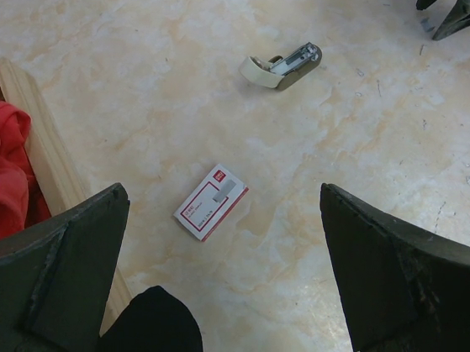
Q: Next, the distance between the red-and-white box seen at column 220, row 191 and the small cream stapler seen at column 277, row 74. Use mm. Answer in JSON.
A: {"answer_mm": 127}
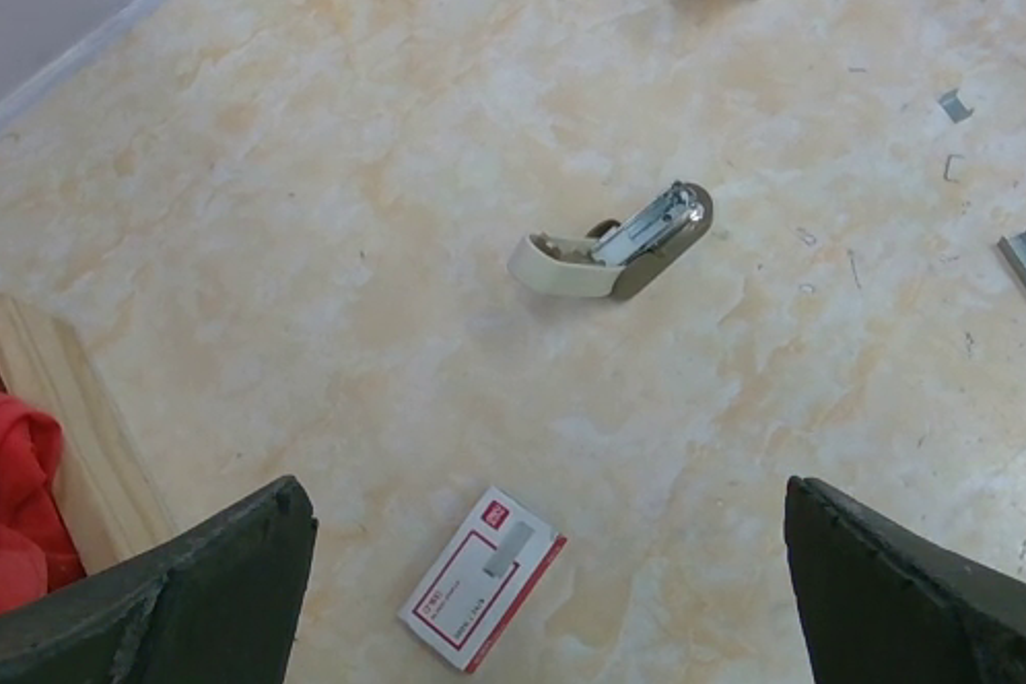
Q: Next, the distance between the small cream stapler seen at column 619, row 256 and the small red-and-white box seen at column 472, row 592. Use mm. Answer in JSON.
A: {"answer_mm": 157}
